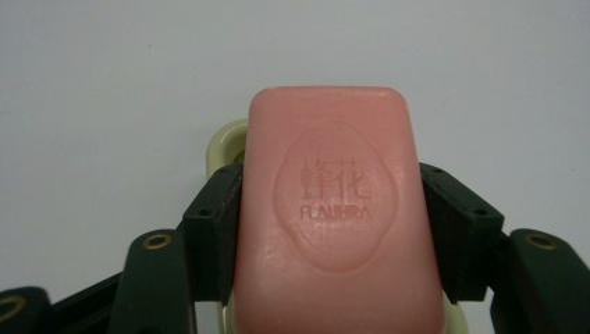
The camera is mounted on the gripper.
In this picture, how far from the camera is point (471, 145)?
It's about 18.0 centimeters away.
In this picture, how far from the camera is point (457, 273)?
It's about 7.3 centimeters away.
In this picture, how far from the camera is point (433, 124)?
It's about 18.8 centimeters away.
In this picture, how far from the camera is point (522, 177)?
It's about 17.0 centimeters away.
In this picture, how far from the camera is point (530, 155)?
It's about 17.7 centimeters away.
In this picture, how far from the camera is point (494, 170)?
It's about 17.1 centimeters away.
